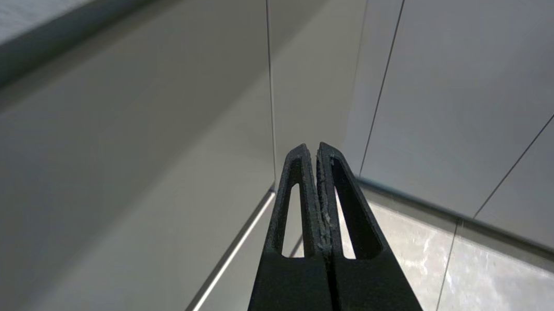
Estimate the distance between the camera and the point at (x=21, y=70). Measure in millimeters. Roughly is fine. 159 millimetres
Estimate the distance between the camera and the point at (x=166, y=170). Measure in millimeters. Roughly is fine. 276 millimetres
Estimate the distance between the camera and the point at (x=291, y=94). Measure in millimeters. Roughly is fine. 457 millimetres
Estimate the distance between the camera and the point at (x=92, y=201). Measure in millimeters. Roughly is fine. 219 millimetres
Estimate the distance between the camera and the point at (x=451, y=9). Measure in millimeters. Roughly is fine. 584 millimetres
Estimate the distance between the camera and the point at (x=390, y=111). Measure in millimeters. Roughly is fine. 791 millimetres
